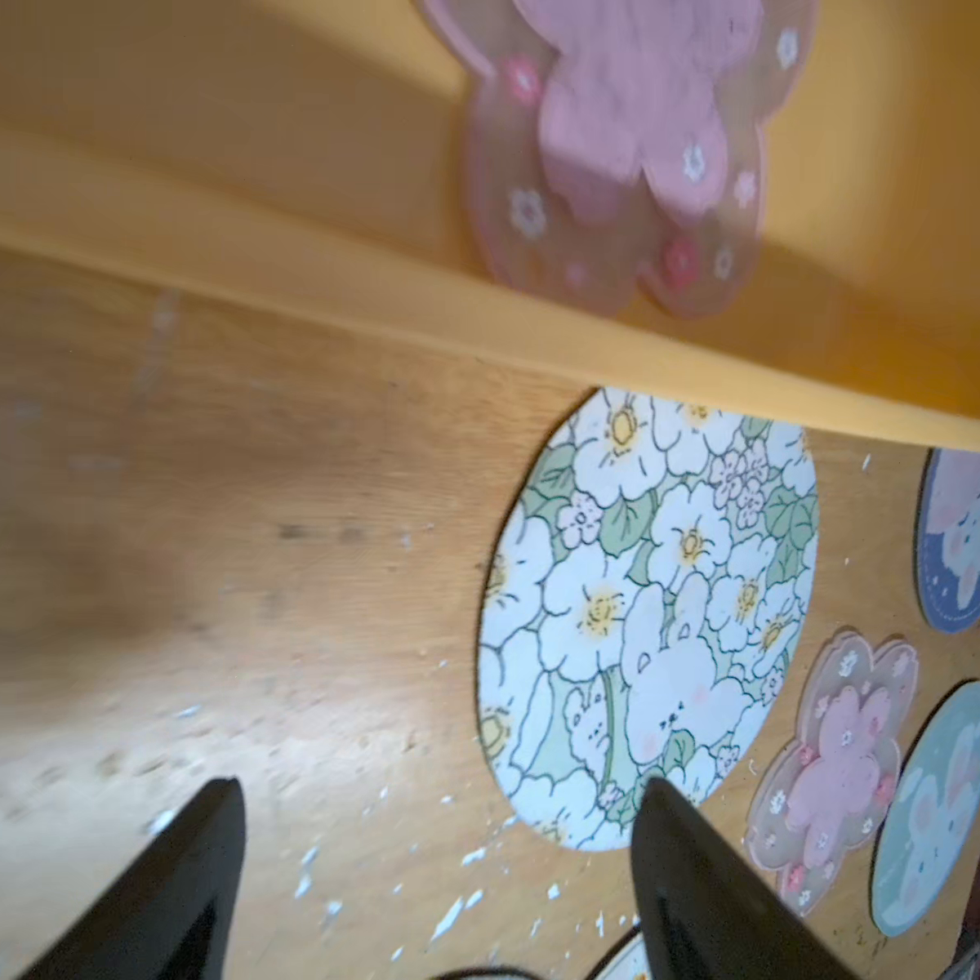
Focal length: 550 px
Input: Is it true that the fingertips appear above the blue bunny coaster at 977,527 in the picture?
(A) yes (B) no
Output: B
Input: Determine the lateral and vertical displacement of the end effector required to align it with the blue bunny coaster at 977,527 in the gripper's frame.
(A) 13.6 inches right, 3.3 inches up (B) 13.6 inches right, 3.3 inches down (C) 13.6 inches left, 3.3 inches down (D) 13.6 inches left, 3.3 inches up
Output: B
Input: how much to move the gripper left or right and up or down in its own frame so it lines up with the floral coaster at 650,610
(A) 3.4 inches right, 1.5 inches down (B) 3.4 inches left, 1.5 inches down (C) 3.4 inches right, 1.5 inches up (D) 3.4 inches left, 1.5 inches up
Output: A
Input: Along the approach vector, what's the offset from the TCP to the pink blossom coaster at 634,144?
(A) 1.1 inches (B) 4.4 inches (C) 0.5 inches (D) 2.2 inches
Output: B
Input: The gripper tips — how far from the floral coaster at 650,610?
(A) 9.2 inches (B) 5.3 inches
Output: B
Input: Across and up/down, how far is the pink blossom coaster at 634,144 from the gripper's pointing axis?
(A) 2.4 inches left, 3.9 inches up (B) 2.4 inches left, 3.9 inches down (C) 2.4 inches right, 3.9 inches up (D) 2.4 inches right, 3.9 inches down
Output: C
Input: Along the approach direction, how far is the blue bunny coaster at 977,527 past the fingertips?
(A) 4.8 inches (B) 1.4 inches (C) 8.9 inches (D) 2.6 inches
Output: C
